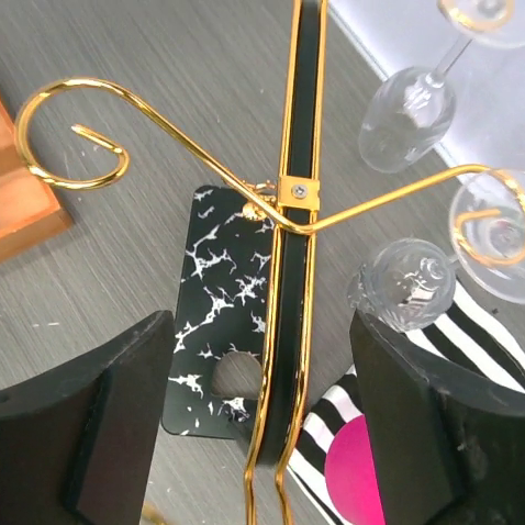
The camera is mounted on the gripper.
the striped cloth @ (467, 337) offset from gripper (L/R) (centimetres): 22.9 right
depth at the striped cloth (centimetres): 48.8
